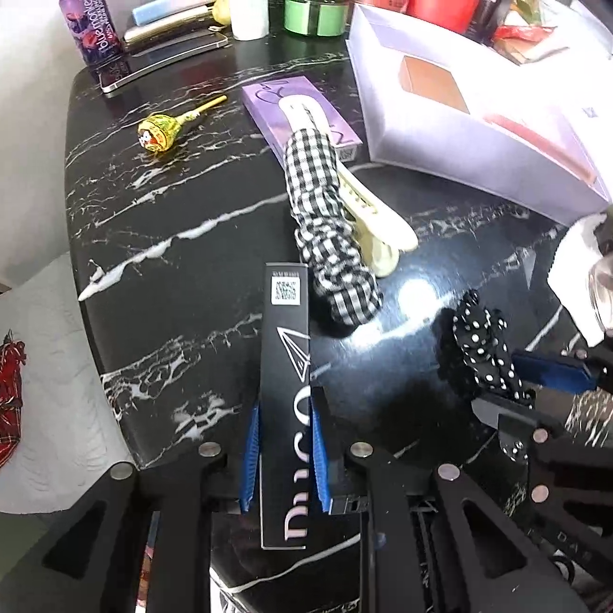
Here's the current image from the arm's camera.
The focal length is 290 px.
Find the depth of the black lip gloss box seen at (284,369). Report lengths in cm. 10.5 centimeters.
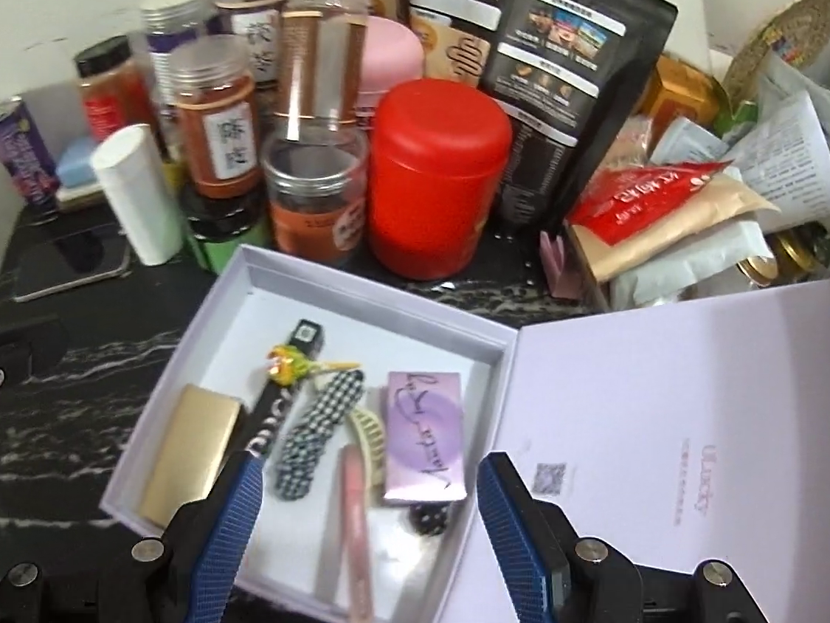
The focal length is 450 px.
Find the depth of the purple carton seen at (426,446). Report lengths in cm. 28.4 centimeters.
